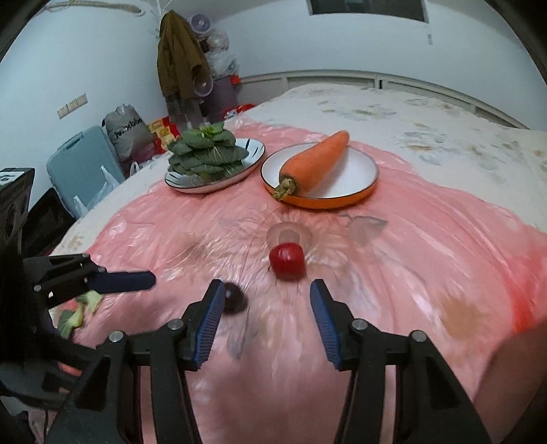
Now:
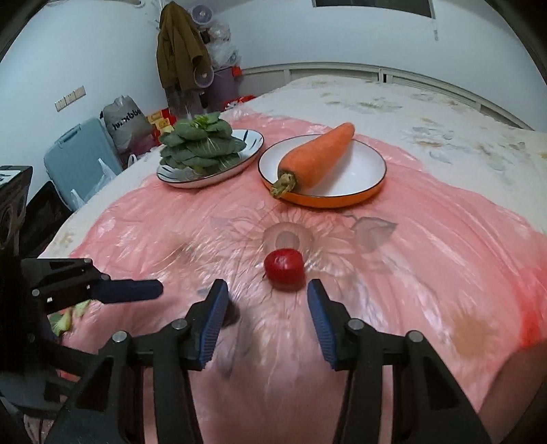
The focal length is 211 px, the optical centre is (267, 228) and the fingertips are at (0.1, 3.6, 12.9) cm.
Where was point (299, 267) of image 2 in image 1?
[300, 259]
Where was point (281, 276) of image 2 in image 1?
[284, 267]
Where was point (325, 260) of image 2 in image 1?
[323, 253]
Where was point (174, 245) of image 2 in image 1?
[185, 244]
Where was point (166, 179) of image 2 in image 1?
[174, 185]
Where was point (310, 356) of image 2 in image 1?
[312, 336]
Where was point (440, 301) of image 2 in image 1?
[429, 287]
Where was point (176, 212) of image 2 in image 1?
[186, 215]
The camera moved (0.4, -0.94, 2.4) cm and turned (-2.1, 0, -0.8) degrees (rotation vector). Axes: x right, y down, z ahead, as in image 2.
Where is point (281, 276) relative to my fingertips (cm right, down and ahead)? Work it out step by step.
In image 1: (284, 267)
Lens distortion: small
Corrected for the turn = (284, 267) rotated by (2.1, 0, 0.8) degrees = (283, 259)
Shift in y = 259 - 276 = -17 px
Pixels from centre = 259 - 228 = 31 px
Depth = (focal length * move down - pixels from centre * move ahead) / shift = (211 * (-0.94) - 31 * 2.4) / (-17) = (-198.34 - 74.4) / (-17) = -272.74 / (-17) = 16.0 cm
Right of the camera = (x - centre x) * depth / focal length = (281 - 267) * 16.0 / 211 = 1.1 cm
Down from the camera = (y - centre y) * depth / focal length = (276 - 228) * 16.0 / 211 = 3.6 cm
Offset = (right, down, depth) - fingertips = (1.1, 3.6, 16.0) - (0.1, 3.6, 12.9) = (1.0, 0.0, 3.1) cm
If I closed now, would that point be between the fingertips? no
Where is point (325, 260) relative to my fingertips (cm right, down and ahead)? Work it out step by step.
In image 1: (323, 253)
Lens distortion: small
Corrected for the turn = (323, 253) rotated by (2.1, 0, 0.8) degrees = (322, 246)
Shift in y = 246 - 260 = -14 px
Pixels from centre = 246 - 228 = 18 px
Depth = (focal length * move down - pixels from centre * move ahead) / shift = (211 * (-0.94) - 18 * 2.4) / (-14) = (-198.34 - 43.2) / (-14) = -241.54 / (-14) = 17.3 cm
Right of the camera: about 4.9 cm
Down from the camera: about 2.6 cm
Offset = (right, down, depth) - fingertips = (4.9, 2.6, 17.3) - (0.1, 3.6, 12.9) = (4.8, -1.0, 4.4) cm
If I closed now, would that point be between the fingertips? no
